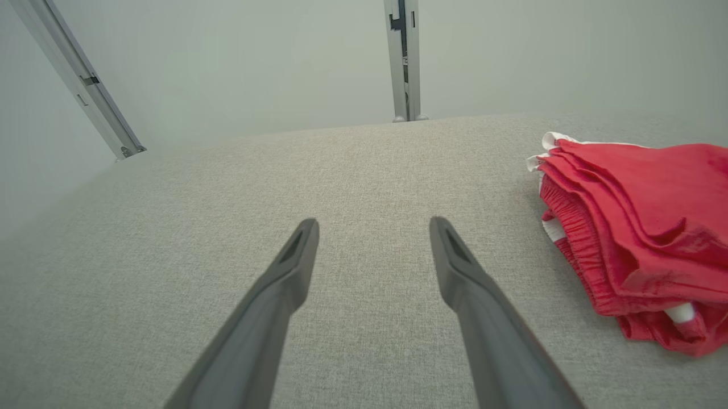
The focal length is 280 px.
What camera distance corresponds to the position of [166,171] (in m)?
0.457

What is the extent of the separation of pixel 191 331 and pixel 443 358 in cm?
19.6

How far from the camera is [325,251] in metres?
0.258

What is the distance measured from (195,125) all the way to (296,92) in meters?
0.405

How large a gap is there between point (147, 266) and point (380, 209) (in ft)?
0.814

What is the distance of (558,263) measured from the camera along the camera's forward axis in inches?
8.36

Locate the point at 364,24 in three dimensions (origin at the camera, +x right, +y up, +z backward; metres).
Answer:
(0.007, 0.461, -0.717)

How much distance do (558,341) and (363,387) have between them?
129 mm

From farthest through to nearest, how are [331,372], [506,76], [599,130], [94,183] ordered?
[506,76] → [94,183] → [599,130] → [331,372]

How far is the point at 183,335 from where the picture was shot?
224mm

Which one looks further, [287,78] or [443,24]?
[287,78]

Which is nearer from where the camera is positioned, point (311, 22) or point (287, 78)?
point (311, 22)

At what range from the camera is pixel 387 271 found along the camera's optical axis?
0.232 metres

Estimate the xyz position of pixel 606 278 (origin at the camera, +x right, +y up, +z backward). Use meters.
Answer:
(0.148, -0.046, -0.165)

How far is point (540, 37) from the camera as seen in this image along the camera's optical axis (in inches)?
26.00

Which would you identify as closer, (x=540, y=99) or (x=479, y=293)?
(x=479, y=293)

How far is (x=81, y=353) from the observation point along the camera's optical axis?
0.231 meters

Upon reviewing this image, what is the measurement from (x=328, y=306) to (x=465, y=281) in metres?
0.162

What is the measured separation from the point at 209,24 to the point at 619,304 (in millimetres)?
1015

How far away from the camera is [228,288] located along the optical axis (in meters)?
0.246

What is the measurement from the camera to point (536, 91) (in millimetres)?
734

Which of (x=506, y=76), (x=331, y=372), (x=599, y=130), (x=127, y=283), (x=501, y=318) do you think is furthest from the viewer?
(x=506, y=76)

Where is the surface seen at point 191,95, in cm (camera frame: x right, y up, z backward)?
(-55.5, 35.4, -90.7)
